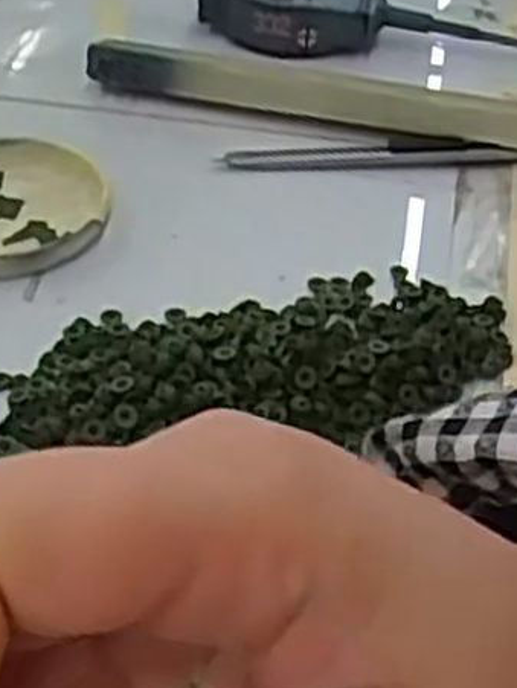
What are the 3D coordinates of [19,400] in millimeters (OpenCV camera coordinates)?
(-72, 17, 364)

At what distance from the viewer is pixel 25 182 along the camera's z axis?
46.5cm

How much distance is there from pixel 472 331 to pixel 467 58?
234mm

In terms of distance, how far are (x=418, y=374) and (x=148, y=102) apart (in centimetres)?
20.9

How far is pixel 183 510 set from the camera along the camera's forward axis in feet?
0.45

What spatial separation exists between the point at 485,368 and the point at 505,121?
0.472 ft

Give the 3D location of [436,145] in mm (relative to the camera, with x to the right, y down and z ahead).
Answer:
(74, -82, 484)

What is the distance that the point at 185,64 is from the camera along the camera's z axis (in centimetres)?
50.8

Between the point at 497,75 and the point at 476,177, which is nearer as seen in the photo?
the point at 476,177

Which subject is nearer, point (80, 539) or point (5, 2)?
point (80, 539)

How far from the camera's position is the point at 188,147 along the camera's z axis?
1.623ft

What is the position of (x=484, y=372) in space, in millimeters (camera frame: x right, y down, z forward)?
(74, 9, 379)

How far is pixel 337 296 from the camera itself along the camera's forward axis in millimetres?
411

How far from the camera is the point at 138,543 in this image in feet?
0.45

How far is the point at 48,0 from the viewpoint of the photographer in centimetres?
62.4

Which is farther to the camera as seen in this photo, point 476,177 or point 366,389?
point 476,177

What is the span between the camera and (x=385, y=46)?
0.58 m

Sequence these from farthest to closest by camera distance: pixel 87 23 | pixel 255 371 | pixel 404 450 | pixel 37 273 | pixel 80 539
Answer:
1. pixel 87 23
2. pixel 37 273
3. pixel 255 371
4. pixel 404 450
5. pixel 80 539

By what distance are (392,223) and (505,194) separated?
48 mm

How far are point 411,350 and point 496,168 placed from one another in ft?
0.47

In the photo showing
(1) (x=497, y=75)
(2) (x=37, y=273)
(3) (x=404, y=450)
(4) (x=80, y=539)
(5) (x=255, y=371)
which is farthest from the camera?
(1) (x=497, y=75)

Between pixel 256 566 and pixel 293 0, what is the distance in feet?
1.45

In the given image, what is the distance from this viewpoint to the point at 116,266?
0.44 m
